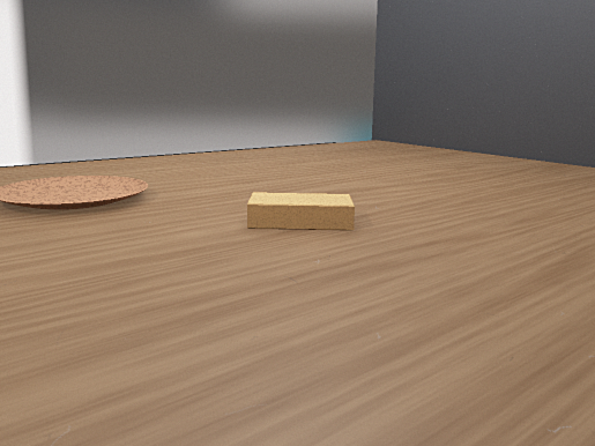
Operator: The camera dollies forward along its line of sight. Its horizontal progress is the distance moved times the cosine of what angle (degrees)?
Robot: 15
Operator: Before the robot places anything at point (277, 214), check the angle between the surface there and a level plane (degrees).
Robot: 90
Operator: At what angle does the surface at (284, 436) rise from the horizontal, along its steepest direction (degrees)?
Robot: 0
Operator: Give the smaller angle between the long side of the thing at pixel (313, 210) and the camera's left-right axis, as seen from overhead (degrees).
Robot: 1
